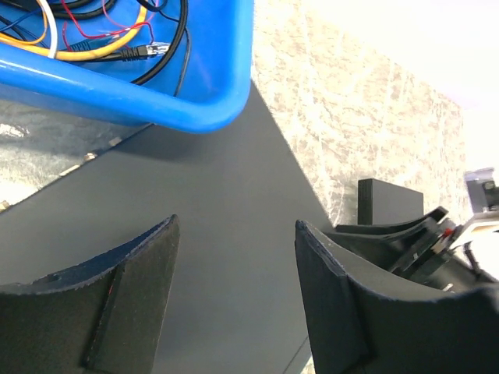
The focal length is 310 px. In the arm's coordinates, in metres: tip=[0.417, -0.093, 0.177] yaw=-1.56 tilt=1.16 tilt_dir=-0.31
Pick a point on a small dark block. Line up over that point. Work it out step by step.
Small dark block: pixel (390, 201)
Spot straight below the gripper: (155, 231)
Gap right in the picture ≈ 0.376 m
Gap up in the picture ≈ 0.060 m
Picture right, in the arm's axes = (cos(yaw), sin(yaw)) = (cos(-1.56), sin(-1.56)) = (0.011, -1.000)
Picture up, in the arm's axes = (-sin(yaw), cos(yaw)) = (1.000, 0.011)
Move = gap right × picture right + gap up × picture up = 0.376 × (0.011, -1.000) + 0.060 × (1.000, 0.011) = (0.064, -0.375) m
Target = tip + move = (0.417, -0.093) + (0.064, -0.375) = (0.481, -0.468) m
Distance to move = √(0.064² + (-0.375)²) = 0.380 m
Lined up before the move (within 0.02 m)? 0.380 ≥ 0.02, so no
